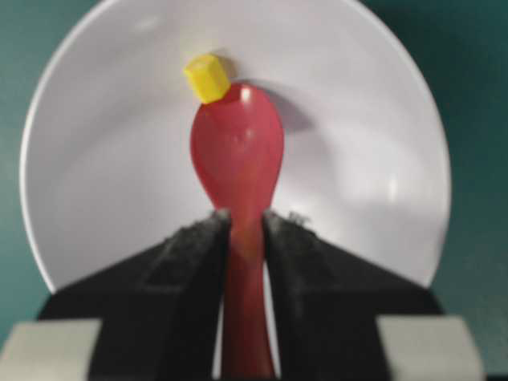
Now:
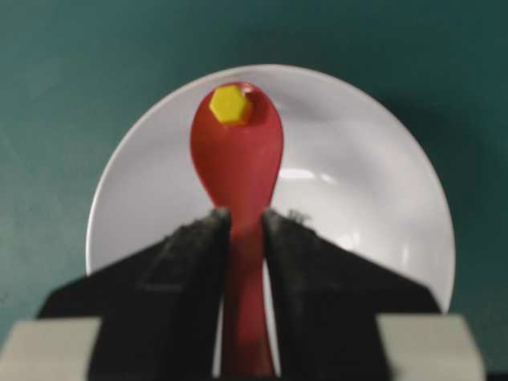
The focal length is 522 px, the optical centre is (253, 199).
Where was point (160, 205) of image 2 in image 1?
[114, 131]
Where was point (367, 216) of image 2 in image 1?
[353, 138]
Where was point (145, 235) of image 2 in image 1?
[97, 166]
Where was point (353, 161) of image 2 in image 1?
[337, 74]
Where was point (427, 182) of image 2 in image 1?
[425, 99]
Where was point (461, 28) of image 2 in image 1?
out of view
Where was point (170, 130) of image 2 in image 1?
[116, 39]
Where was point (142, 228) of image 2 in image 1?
[93, 158]
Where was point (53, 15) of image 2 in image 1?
out of view
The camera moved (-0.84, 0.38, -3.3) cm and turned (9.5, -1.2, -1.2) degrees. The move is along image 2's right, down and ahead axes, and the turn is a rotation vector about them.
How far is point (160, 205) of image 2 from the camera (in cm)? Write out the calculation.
Match in image 1: (114, 131)
Lens distortion: small
With the camera's turn undone = (114, 131) rotated by (-9.5, 1.2, 1.2) degrees = (127, 215)
Shift in x = 127 - 160 = -33 px
Pixels from centre = 127 - 253 = -126 px
Depth = (focal length * move right - pixels from centre * move ahead) / shift = (522 * (-0.84) - (-126) * (-3.3)) / (-33) = (-438.48 - 415.8) / (-33) = -854.28 / (-33) = 25.9 cm
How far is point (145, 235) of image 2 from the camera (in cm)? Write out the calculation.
Match in image 1: (97, 166)
Lens distortion: small
With the camera's turn undone = (97, 166) rotated by (-9.5, 1.2, 1.2) degrees = (108, 250)
Shift in x = 108 - 145 = -37 px
Pixels from centre = 108 - 253 = -145 px
Depth = (focal length * move right - pixels from centre * move ahead) / shift = (522 * (-0.84) - (-145) * (-3.3)) / (-37) = (-438.48 - 478.5) / (-37) = -916.98 / (-37) = 24.8 cm
